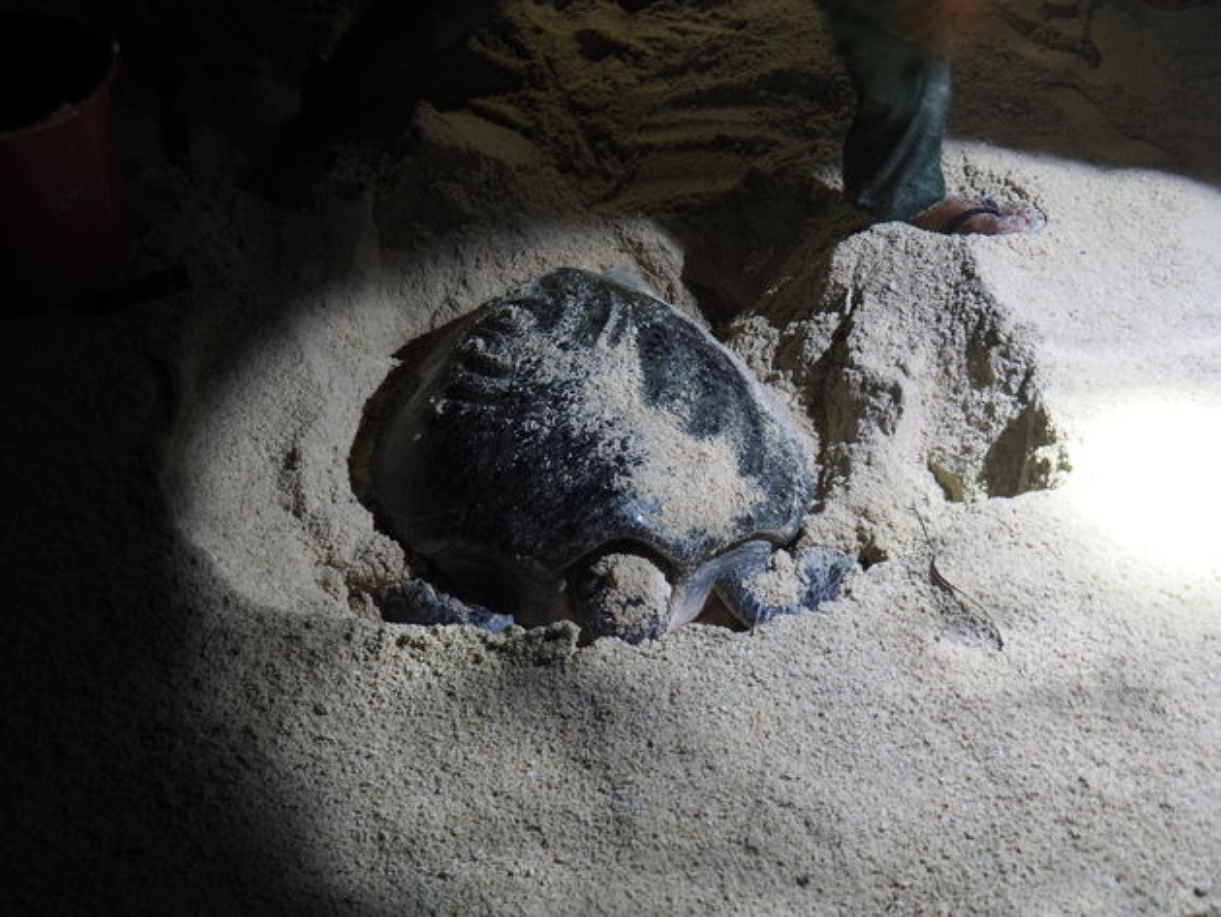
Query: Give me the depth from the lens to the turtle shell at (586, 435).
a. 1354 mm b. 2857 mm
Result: b. 2857 mm
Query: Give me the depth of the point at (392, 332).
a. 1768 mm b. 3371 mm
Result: b. 3371 mm
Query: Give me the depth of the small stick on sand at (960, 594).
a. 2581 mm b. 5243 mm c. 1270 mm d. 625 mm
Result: a. 2581 mm
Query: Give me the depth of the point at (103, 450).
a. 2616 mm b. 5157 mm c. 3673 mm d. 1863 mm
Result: a. 2616 mm
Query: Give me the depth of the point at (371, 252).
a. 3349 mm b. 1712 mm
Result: a. 3349 mm
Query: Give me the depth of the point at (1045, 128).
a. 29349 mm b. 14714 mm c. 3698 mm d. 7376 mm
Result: c. 3698 mm
